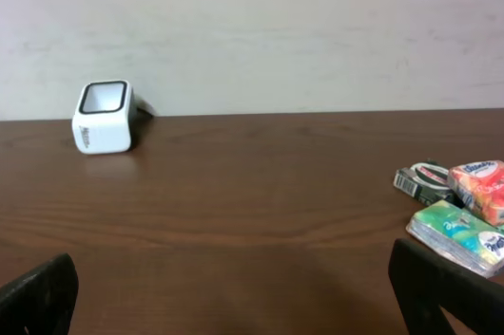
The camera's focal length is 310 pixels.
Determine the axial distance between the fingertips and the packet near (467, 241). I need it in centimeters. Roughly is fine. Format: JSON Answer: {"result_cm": 15}
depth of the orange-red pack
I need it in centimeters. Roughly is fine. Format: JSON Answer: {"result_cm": 30}
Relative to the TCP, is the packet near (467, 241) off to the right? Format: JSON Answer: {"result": true}
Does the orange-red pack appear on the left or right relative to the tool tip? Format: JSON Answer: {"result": "right"}
